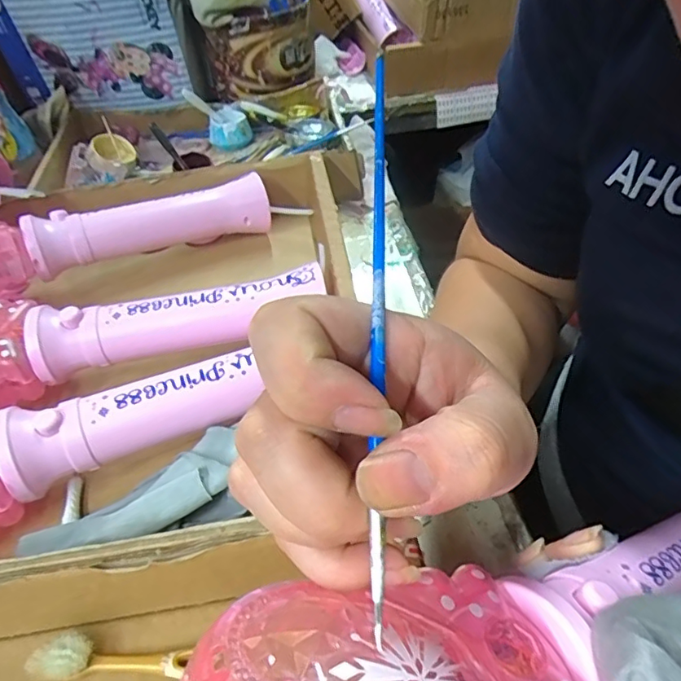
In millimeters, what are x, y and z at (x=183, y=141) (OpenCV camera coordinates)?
(-179, -227, 618)

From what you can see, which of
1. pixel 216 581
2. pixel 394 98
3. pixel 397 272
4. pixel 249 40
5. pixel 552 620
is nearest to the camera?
pixel 552 620

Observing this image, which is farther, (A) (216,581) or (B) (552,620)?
(A) (216,581)

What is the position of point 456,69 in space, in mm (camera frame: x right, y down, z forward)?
(144, -335, 672)

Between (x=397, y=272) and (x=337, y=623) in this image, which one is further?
(x=397, y=272)

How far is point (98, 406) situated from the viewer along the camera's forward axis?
0.282 m

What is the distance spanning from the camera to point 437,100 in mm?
668

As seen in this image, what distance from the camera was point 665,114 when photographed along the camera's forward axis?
19.4cm

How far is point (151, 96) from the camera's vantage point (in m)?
0.588

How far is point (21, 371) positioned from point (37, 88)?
39.8cm

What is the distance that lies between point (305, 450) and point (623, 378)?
210mm

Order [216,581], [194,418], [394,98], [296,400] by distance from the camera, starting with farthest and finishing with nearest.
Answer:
[394,98]
[194,418]
[216,581]
[296,400]

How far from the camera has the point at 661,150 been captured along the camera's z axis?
20.5 cm

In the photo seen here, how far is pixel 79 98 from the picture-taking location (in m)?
0.587

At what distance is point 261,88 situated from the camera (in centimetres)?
61.2

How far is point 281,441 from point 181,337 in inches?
9.18

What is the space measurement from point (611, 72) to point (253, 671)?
22.2cm

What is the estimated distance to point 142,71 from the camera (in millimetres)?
569

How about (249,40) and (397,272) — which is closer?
(397,272)

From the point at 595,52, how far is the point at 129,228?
33.6 cm

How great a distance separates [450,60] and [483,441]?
26.08 inches

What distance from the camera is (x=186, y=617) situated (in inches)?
9.92

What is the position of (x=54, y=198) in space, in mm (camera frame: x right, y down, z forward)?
(-238, -118, 452)
